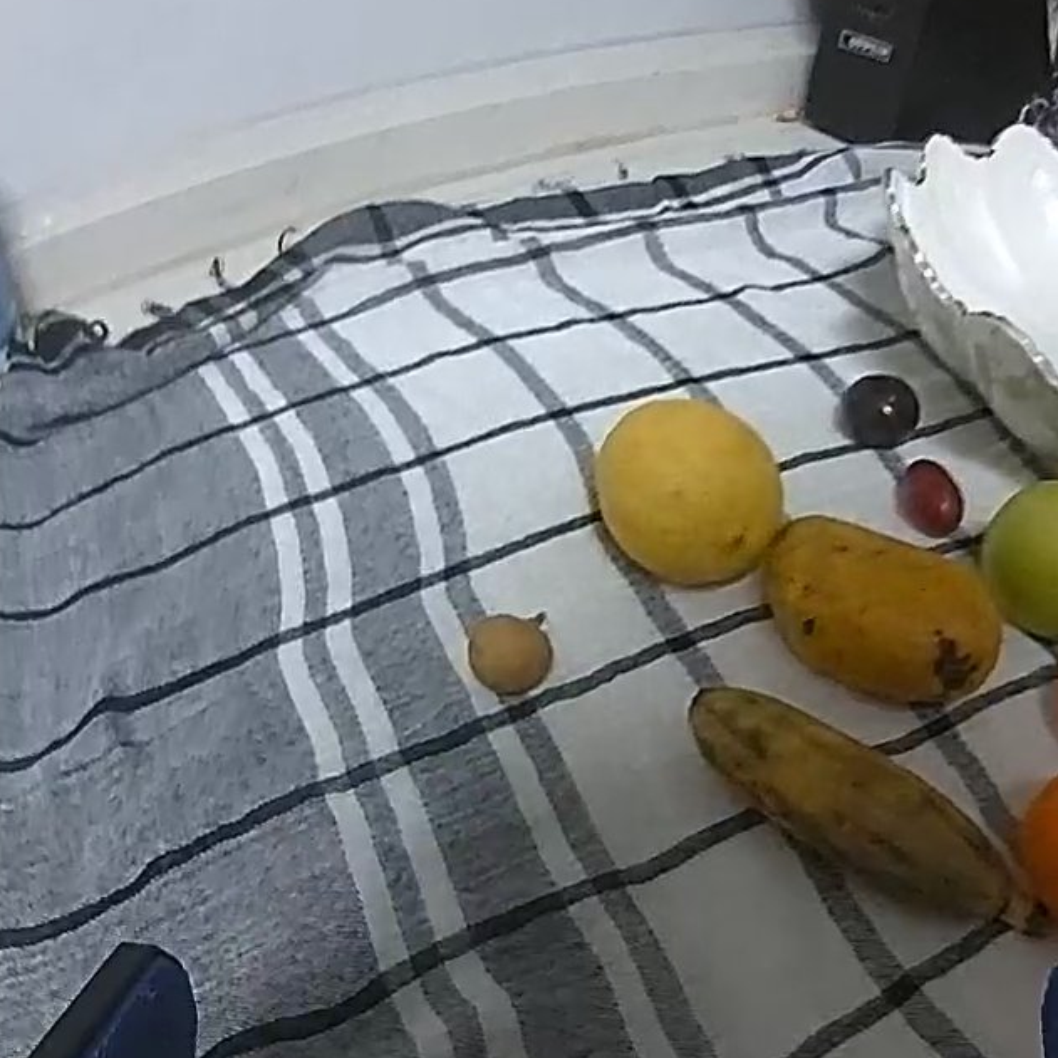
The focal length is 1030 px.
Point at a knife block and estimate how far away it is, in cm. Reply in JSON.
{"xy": [943, 44], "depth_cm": 52.0}
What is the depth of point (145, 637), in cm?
30.6
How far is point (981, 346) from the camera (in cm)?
31.9
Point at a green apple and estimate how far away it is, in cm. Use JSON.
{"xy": [1053, 552], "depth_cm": 28.4}
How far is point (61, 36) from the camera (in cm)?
38.7
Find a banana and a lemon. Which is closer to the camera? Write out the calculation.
Banana: pixel (859, 809), depth: about 24.0 cm
Lemon: pixel (681, 477), depth: about 29.1 cm
Compare the depths: 24.0 < 29.1
Answer: banana
